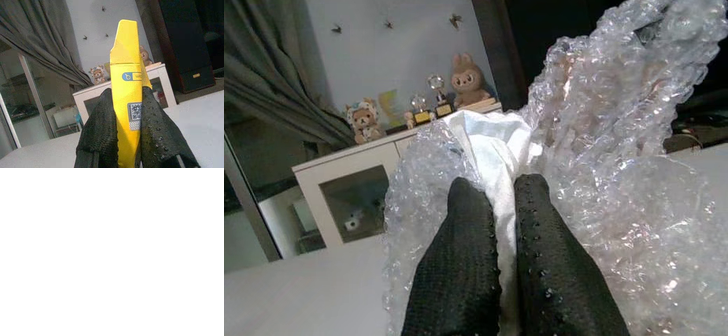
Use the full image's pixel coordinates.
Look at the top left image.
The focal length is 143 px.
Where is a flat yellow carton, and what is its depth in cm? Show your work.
Location: (128, 84)
Edges: (126, 19), (136, 153)
Span in pixels = √((136 − 126)² + (153 − 19)²) = 134 px
Actual span ≈ 8.1 cm
Distance = focal length × actual span ÷ span in pixels = 143 × 8.1 ÷ 134 = 8.6 cm
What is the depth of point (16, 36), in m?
1.326
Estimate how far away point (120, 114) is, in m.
0.072
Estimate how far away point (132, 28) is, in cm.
9.4
